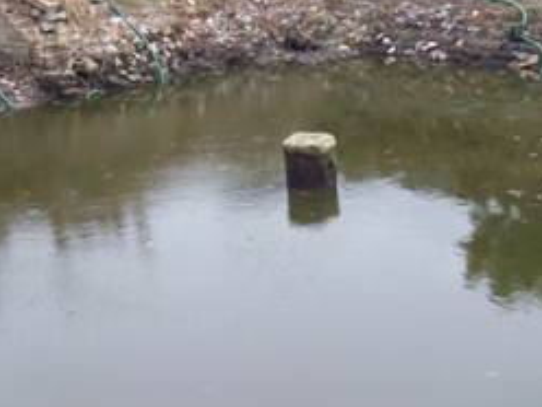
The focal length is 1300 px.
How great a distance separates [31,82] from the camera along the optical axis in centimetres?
1753

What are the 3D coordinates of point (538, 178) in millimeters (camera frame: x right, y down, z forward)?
(2648, -250, 12970)

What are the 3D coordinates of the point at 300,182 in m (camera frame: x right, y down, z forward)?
(0.29, -0.21, 13.09)

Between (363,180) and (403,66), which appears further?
(403,66)

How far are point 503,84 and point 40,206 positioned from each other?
6.13m

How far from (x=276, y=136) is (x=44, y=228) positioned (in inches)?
143

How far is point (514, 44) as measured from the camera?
55.8ft

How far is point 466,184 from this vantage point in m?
13.2

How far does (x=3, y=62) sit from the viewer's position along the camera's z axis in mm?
17854

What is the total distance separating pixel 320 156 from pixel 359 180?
0.94 metres

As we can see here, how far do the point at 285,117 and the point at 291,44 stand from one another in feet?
9.24

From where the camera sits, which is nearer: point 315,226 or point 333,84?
point 315,226

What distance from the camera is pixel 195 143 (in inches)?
610

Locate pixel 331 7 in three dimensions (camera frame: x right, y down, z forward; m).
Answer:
(0.89, -2.91, 19.38)

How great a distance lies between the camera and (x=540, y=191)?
12626mm

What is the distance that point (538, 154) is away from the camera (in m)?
13.7

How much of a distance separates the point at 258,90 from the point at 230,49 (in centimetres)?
134

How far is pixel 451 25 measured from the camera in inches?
707

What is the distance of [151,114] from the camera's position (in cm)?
1678

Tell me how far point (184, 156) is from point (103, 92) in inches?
121

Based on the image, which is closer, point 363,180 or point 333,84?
point 363,180
